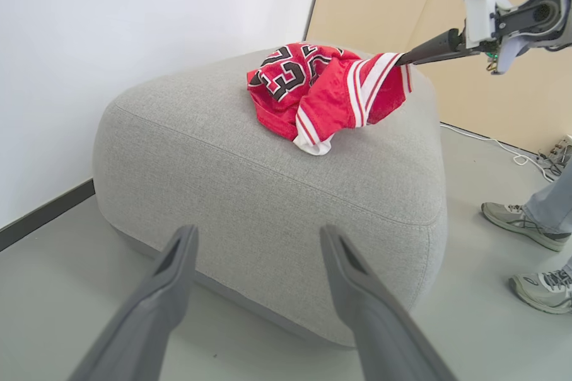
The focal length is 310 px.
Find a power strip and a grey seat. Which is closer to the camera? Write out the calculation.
Power strip: pixel (555, 152), depth: about 153.6 cm
Grey seat: pixel (271, 193), depth: about 38.8 cm
Depths: 38.8 < 153.6
Closer: grey seat
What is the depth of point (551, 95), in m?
1.445
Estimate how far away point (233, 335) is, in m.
0.549
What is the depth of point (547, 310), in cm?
72.5
